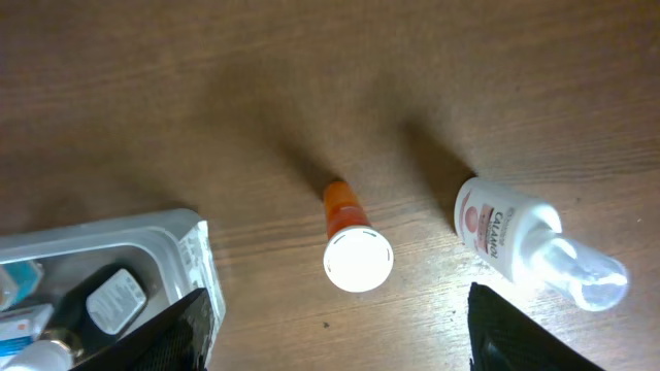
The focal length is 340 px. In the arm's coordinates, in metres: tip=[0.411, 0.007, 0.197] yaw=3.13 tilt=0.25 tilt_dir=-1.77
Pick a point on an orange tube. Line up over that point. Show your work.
Orange tube: pixel (344, 212)
Where the gripper would land: (317, 183)
Offset right in the image ≈ 0.015 m
Offset up in the image ≈ -0.001 m
Image right, in the arm's axes = (cos(yaw), sin(yaw)) = (cos(3.13), sin(3.13)) = (-1.000, 0.012)
Image up, in the arm's axes = (-sin(yaw), cos(yaw)) = (-0.012, -1.000)
Move = offset right × image right + offset up × image up = 0.015 × (-1.000, 0.012) + (-0.001) × (-0.012, -1.000) = (-0.015, 0.001) m
Target = tip + move = (0.411, 0.007) + (-0.015, 0.001) = (0.396, 0.008) m
Distance to move = √((-0.015)² + 0.001²) = 0.015 m
Already lined up (within 0.02 m)? 0.015 < 0.02, so yes
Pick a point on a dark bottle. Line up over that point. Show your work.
Dark bottle: pixel (97, 309)
Where the gripper would land: (317, 183)
Offset right in the image ≈ -0.164 m
Offset up in the image ≈ -0.083 m
Image right, in the arm's axes = (cos(yaw), sin(yaw)) = (cos(3.13), sin(3.13)) = (-1.000, 0.012)
Image up, in the arm's axes = (-sin(yaw), cos(yaw)) = (-0.012, -1.000)
Move = offset right × image right + offset up × image up = -0.164 × (-1.000, 0.012) + (-0.083) × (-0.012, -1.000) = (0.165, 0.081) m
Target = tip + move = (0.411, 0.007) + (0.165, 0.081) = (0.576, 0.088) m
Distance to move = √(0.165² + 0.081²) = 0.184 m
Already lined up (within 0.02 m)? 0.184 ≥ 0.02, so no
